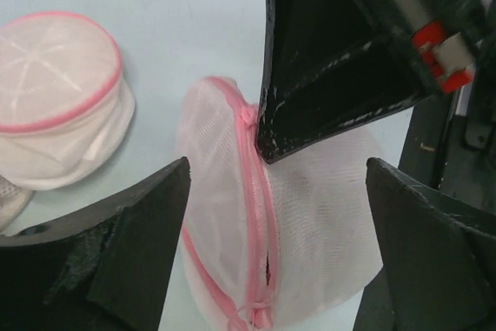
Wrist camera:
The sideways correction needed to align the end effector with the white laundry bag at (68, 102) is 8.3 in to the left.
The white laundry bag at (68, 102) lies ahead of the gripper tips, along the gripper axis, by 6.0 in.
